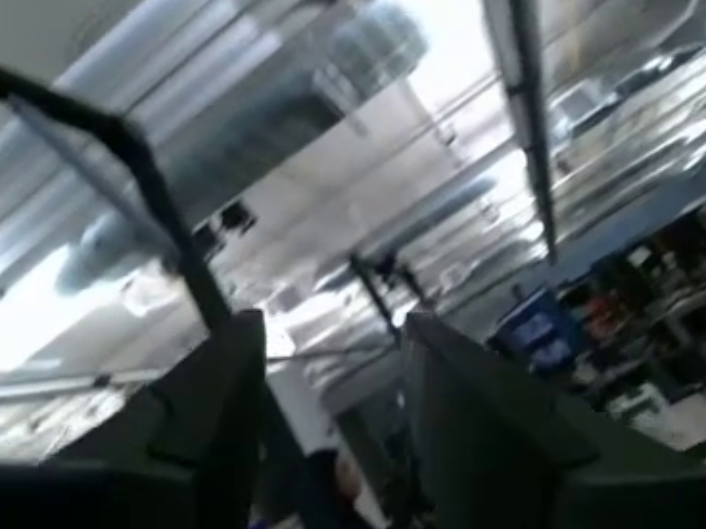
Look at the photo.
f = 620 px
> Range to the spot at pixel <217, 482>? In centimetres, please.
6.6 centimetres.
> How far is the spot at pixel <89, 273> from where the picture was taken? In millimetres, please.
2988 millimetres.
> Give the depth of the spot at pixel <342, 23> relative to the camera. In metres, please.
2.540 metres.
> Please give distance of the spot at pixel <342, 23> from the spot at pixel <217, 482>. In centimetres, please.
267.6 centimetres.
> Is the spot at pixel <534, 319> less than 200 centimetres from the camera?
No.
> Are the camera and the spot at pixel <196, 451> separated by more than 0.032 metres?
Yes.
